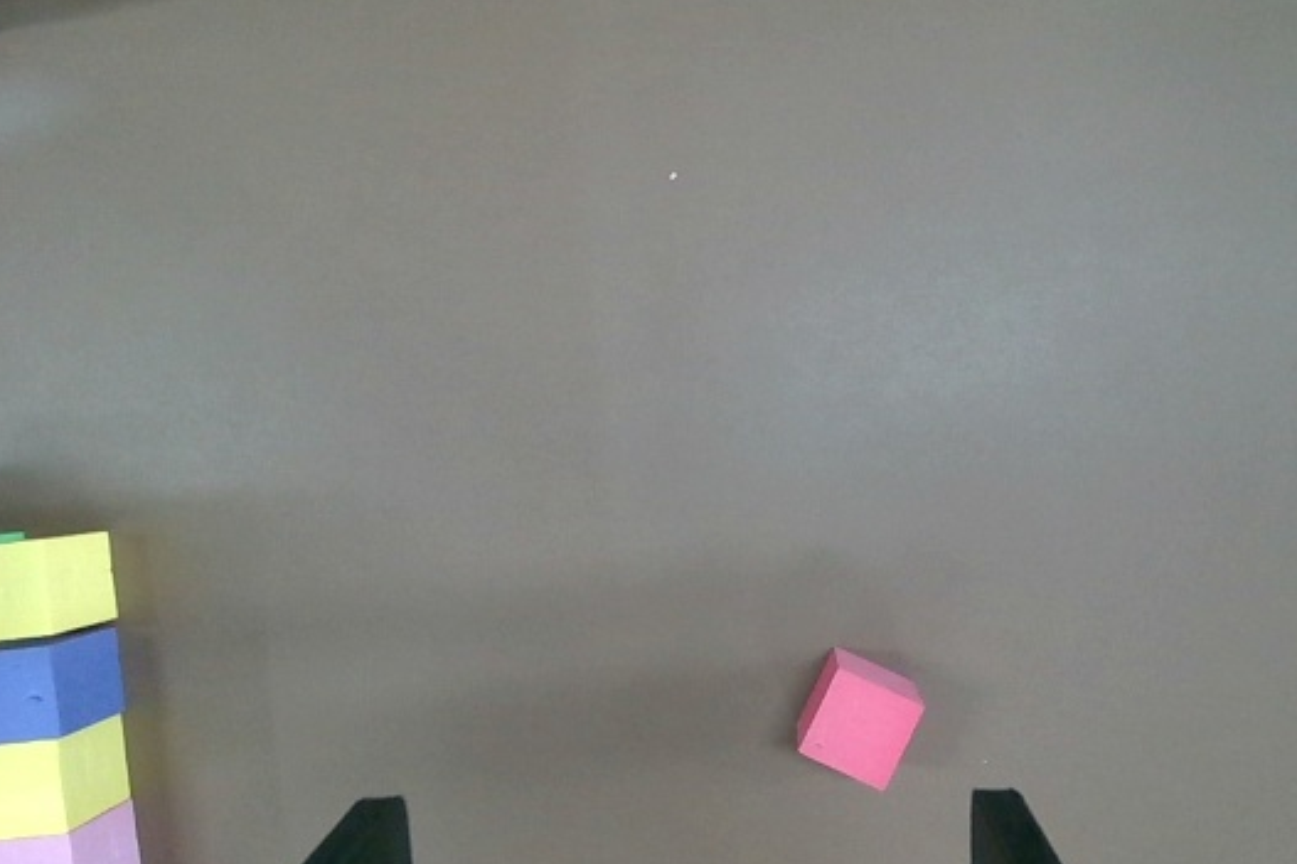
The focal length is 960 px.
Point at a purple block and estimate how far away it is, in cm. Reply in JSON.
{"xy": [55, 688], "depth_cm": 60.8}
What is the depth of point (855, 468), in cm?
64.0
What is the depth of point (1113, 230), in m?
0.63
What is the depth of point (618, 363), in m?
0.65
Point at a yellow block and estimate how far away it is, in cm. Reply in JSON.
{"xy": [45, 786], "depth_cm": 60.6}
